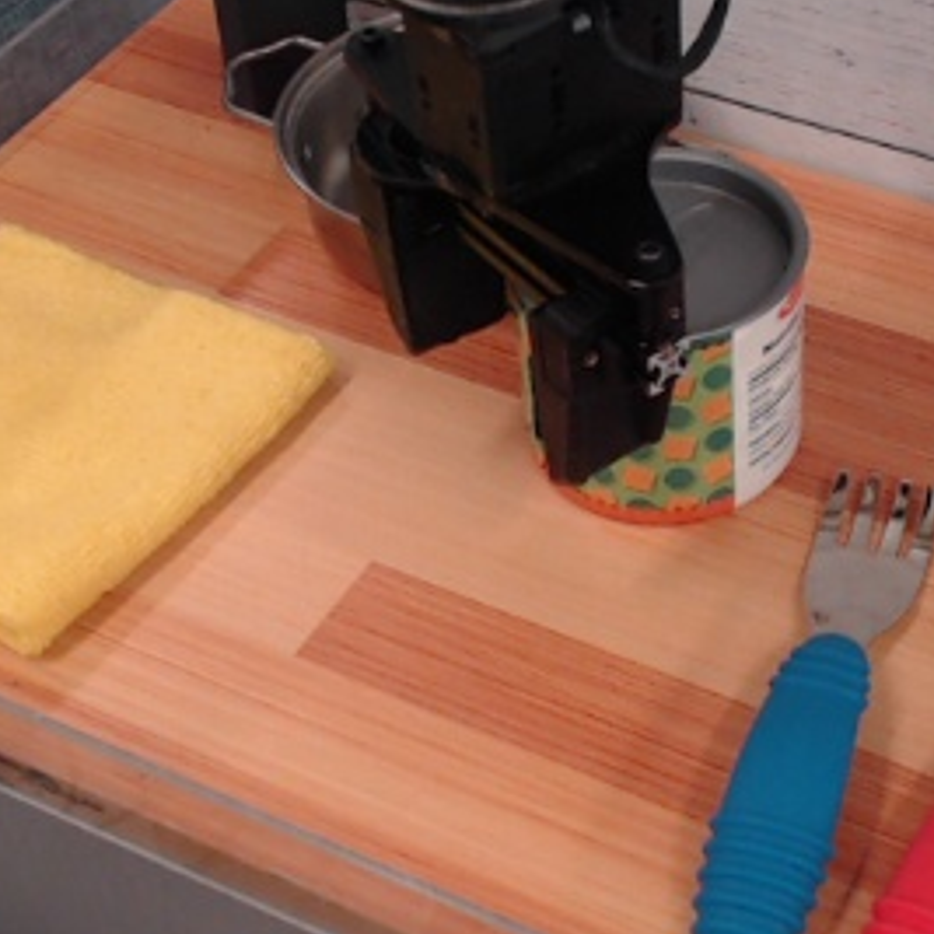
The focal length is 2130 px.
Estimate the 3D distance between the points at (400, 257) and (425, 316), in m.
0.02
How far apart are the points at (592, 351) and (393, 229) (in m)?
0.07
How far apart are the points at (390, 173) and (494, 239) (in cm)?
3.0
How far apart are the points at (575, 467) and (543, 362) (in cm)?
2.6
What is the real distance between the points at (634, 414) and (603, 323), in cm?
4.0
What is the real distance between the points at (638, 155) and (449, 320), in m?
0.08
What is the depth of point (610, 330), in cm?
40.1
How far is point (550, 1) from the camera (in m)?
0.37
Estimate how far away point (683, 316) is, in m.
0.41
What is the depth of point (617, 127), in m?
0.41
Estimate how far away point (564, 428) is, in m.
0.42
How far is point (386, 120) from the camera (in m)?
0.44
